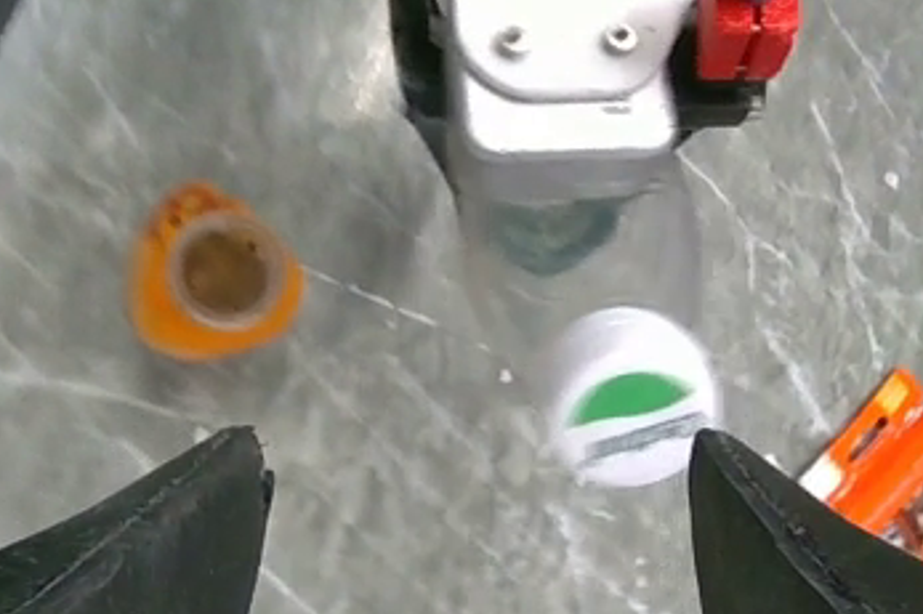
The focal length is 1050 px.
If the robot's other arm moved the whitish green-marked round cap at 629,402 into line with this gripper, toward which side of the image would it move it?
Answer: Left.
Should the gripper move to the right or to the left in order to line up with the stubby translucent plastic bottle at 557,267?
Answer: Right.
To get the whitish green-marked round cap at 629,402 to the stubby translucent plastic bottle at 557,267, which way does it have to go in the frame: down or up?
Answer: Up.
